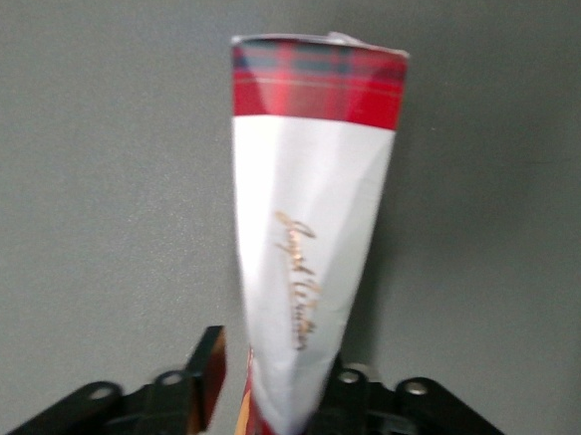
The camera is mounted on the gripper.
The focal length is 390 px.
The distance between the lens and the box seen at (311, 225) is 0.11 m.
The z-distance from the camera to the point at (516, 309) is 0.20 m.
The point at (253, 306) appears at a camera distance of 0.11 m.
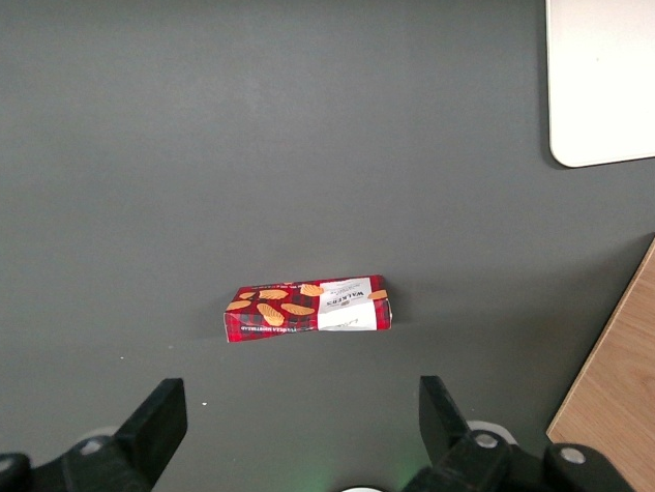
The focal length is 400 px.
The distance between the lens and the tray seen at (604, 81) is 0.53 m.
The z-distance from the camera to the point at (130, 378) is 0.63 m.
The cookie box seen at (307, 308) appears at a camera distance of 0.51 m.
